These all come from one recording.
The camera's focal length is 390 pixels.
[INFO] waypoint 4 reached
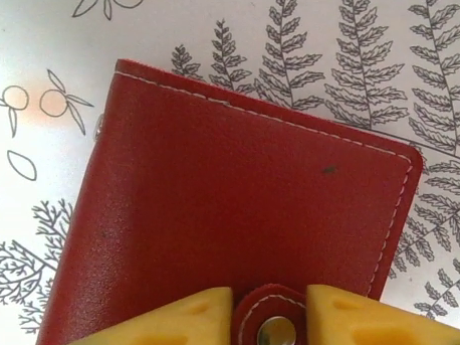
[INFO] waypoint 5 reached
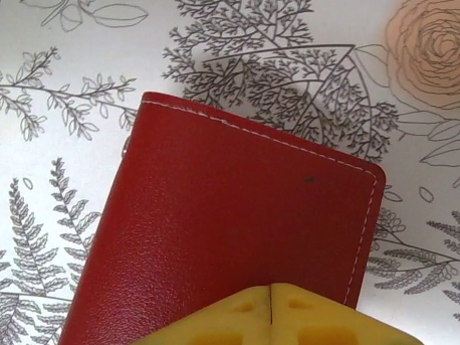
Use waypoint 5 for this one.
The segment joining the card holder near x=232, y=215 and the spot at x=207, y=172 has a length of 13 millimetres.
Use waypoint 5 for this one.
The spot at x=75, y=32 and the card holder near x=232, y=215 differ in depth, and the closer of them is the card holder near x=232, y=215.
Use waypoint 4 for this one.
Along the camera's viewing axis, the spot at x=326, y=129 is 86 millimetres out.
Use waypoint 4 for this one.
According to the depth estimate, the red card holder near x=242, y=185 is 85 millimetres from the camera.
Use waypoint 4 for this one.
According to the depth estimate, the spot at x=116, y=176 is 84 millimetres from the camera.
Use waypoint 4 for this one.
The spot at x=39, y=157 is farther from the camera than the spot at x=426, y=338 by 38 millimetres.
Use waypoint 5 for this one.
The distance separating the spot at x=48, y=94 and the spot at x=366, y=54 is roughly 114 millimetres.
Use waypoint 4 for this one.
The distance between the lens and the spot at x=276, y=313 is 86 millimetres.
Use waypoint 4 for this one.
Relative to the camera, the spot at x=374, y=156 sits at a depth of 87 millimetres.
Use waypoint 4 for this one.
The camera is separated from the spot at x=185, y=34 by 97 millimetres.
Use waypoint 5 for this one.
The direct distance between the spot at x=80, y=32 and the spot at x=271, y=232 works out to 101 millimetres.
